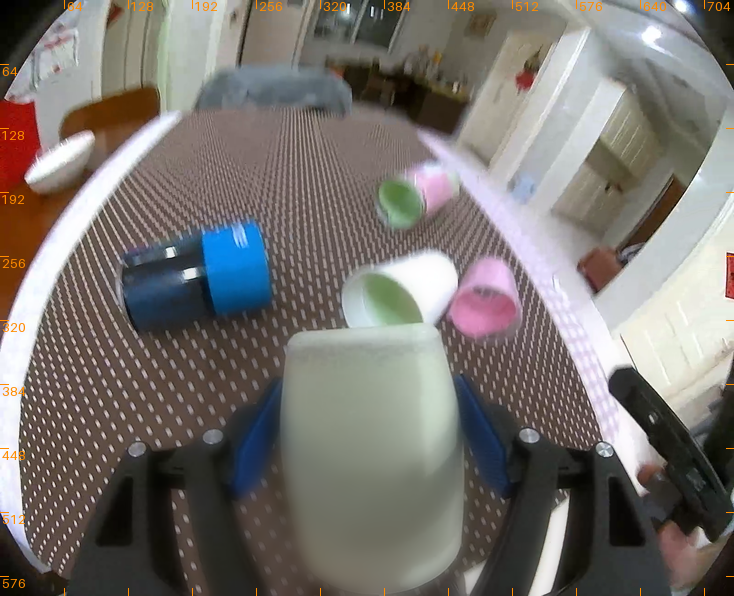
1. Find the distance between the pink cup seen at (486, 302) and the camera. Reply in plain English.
Looks like 23.1 cm.
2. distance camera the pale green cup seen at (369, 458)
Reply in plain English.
Looks like 8.5 cm.
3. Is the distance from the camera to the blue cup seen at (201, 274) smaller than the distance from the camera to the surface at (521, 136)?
Yep.
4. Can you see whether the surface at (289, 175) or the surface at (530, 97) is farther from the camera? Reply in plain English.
The surface at (530, 97) is farther.
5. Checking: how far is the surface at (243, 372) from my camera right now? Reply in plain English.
Estimated at 17.8 cm.
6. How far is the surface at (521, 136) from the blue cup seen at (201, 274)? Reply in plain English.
Looks like 344.0 cm.
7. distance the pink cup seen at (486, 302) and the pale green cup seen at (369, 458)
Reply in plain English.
Approximately 18.6 cm.
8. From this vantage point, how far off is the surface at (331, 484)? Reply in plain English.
About 8.3 cm.
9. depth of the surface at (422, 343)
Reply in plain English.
Maybe 10.5 cm.
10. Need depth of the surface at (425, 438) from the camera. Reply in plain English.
The surface at (425, 438) sits about 8.8 cm away.
